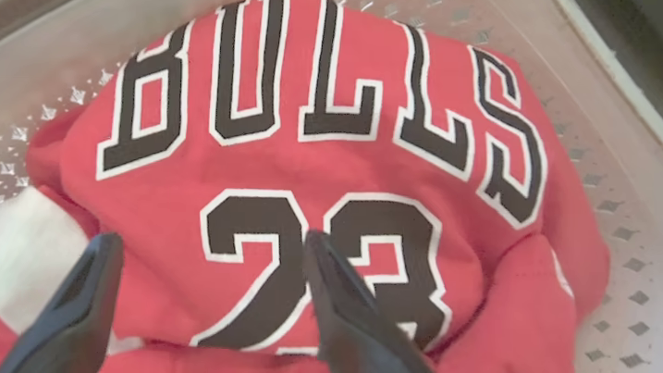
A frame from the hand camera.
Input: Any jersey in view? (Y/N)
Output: Y
